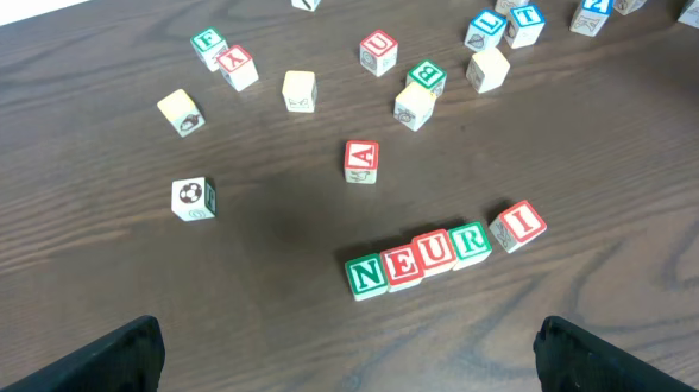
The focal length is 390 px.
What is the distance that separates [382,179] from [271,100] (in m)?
0.154

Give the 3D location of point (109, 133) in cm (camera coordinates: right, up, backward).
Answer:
(-26.0, 6.8, -41.4)

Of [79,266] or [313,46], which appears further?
[313,46]

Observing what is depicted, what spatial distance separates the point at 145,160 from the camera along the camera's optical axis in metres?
0.398

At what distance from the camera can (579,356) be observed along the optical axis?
0.074m

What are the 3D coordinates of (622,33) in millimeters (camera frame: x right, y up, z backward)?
(315, 188, -448)

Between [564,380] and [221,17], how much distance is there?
20.41 inches

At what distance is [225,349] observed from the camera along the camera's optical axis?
0.321m

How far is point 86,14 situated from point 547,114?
0.569 metres

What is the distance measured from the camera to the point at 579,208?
1.190 ft

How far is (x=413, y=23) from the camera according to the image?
0.465 metres

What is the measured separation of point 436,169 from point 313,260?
150mm

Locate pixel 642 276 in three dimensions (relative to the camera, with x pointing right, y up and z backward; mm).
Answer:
(256, -70, -335)

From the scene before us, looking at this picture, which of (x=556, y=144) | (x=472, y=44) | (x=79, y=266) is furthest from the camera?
(x=472, y=44)

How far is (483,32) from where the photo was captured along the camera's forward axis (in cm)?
41.7

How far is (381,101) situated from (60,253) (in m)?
0.352

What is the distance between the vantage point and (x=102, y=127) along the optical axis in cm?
41.7

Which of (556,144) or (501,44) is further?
(501,44)

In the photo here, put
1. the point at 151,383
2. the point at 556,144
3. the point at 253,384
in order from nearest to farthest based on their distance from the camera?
the point at 151,383 < the point at 253,384 < the point at 556,144

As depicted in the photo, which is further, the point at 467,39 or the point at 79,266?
the point at 467,39

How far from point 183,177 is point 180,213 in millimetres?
56

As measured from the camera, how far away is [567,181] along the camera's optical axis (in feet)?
1.228

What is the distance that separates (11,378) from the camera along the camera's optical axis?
1.038 ft
